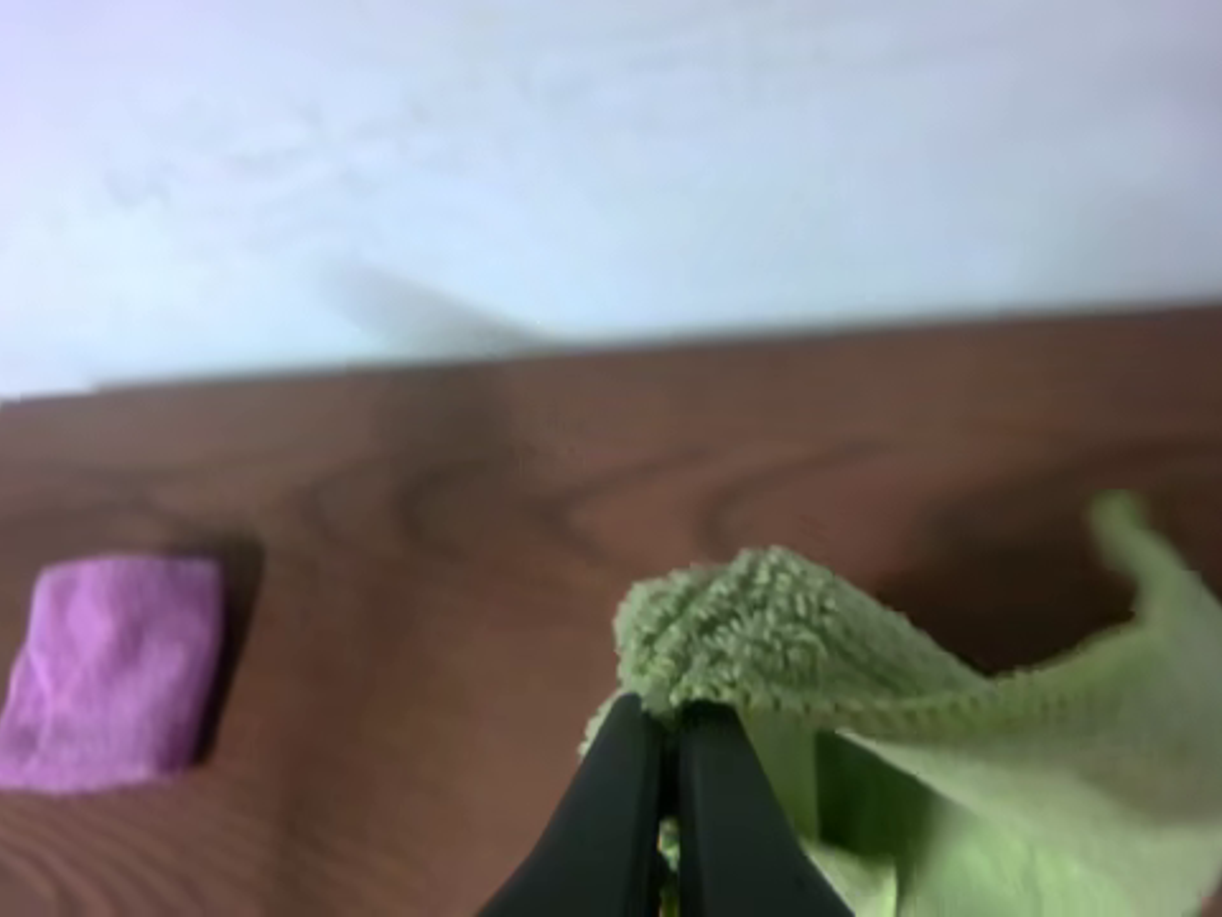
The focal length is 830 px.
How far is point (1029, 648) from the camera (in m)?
0.306
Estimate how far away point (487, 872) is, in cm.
35.8
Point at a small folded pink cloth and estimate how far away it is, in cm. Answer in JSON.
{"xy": [100, 668], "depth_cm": 47.3}
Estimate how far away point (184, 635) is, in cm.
47.7
